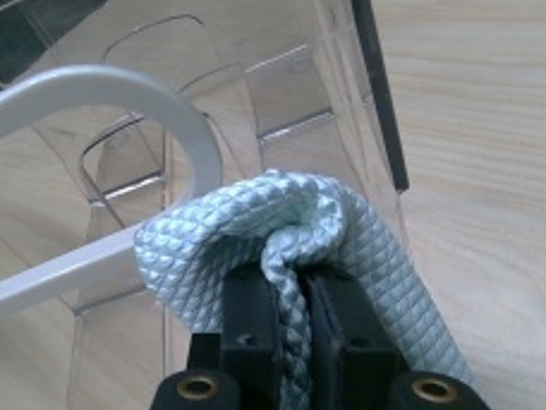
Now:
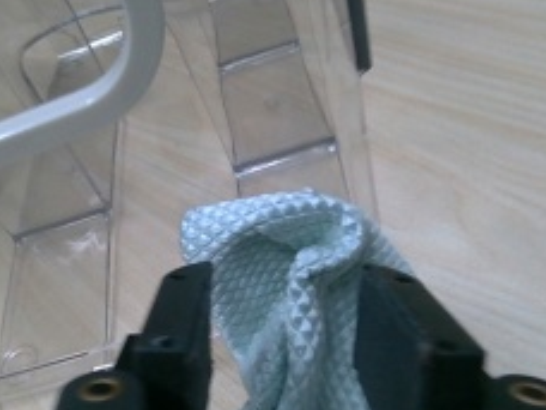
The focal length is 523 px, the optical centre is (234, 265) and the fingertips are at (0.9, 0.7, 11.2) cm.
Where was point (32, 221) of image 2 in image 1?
[92, 294]
